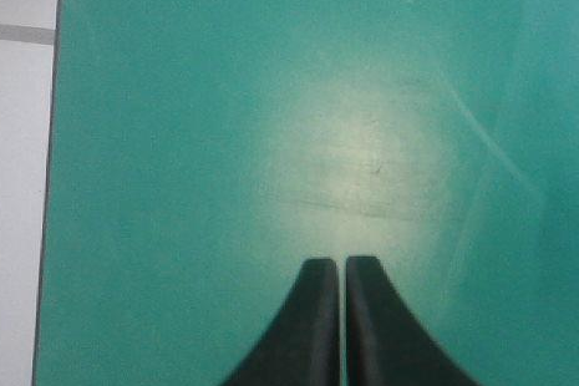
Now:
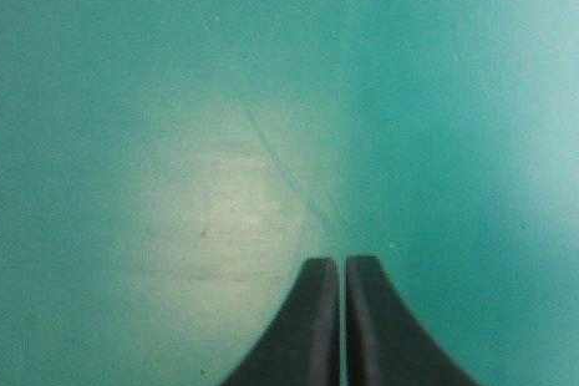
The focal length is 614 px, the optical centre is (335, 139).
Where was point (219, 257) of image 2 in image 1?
[390, 198]
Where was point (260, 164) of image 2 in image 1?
[436, 106]
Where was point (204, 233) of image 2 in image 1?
[375, 174]
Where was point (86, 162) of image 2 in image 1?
[261, 99]
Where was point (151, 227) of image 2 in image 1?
[322, 165]
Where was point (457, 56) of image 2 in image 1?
out of view
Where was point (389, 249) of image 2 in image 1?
[577, 202]
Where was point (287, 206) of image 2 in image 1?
[463, 150]
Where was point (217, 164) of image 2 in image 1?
[390, 105]
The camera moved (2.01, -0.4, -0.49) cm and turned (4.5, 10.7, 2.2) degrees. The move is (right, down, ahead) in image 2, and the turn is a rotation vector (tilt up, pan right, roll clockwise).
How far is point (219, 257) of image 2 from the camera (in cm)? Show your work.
Same point in image 1: (390, 198)
Lens distortion: small
Corrected for the turn = (390, 198) rotated by (-4.5, -10.7, -2.2) degrees = (278, 247)
Shift in x = 278 - 219 = 59 px
Pixels from centre = 278 - 335 = -57 px
Depth = (focal length · move right - pixels from centre · move ahead) / shift = (614 · 2.01 - (-57) · (-0.49)) / 59 = (1234.14 - 27.93) / 59 = 1206.21 / 59 = 20.4 cm
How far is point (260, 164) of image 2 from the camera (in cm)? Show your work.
Same point in image 1: (436, 106)
Lens distortion: small
Corrected for the turn = (436, 106) rotated by (-4.5, -10.7, -2.2) degrees = (320, 153)
Shift in x = 320 - 260 = 60 px
Pixels from centre = 320 - 335 = -15 px
Depth = (focal length · move right - pixels from centre · move ahead) / shift = (614 · 2.01 - (-15) · (-0.49)) / 60 = (1234.14 - 7.35) / 60 = 1226.79 / 60 = 20.4 cm
